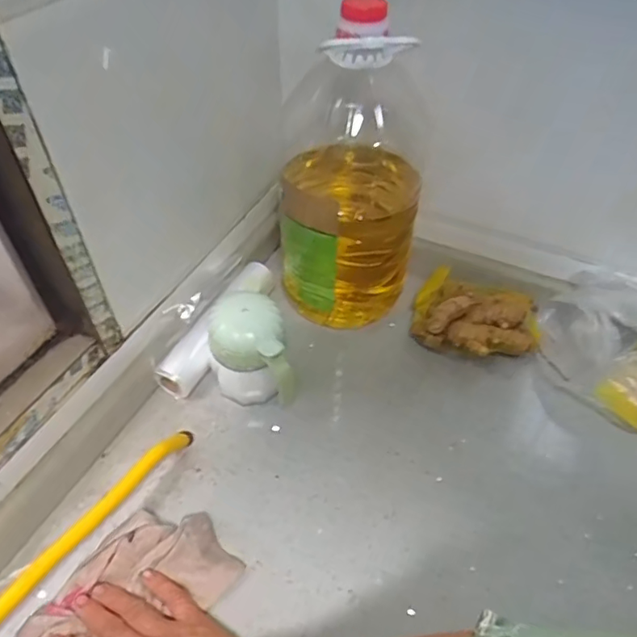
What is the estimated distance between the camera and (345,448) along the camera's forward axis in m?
0.55

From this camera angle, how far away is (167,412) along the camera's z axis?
1.877 feet

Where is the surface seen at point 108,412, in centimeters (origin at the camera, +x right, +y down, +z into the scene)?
(-22.5, 10.0, 54.6)

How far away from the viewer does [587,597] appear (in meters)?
0.45

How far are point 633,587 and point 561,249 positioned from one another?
361mm

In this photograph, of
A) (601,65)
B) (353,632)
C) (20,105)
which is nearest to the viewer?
(601,65)

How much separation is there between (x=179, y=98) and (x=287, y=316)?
30.2 centimetres

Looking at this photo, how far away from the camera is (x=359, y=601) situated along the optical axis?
0.45 metres

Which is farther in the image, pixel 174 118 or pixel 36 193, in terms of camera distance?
pixel 174 118

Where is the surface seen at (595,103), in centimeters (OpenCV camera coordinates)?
(19.1, -14.8, 36.5)

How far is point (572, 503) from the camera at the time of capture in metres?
0.51

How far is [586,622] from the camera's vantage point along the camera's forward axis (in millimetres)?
439

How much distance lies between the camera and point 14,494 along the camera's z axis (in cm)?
45.8

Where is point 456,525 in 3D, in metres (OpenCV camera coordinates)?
(0.132, 0.198, 0.493)

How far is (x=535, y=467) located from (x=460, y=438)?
0.08 meters

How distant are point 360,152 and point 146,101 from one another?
0.27 metres

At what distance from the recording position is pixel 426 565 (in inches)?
18.40

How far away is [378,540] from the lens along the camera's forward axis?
0.48m

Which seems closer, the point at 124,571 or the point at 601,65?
the point at 601,65

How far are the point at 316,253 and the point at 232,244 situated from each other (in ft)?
0.75

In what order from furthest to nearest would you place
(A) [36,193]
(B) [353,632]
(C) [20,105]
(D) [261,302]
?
(D) [261,302], (B) [353,632], (A) [36,193], (C) [20,105]

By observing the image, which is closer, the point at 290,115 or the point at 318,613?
the point at 318,613

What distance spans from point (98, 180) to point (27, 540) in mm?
467
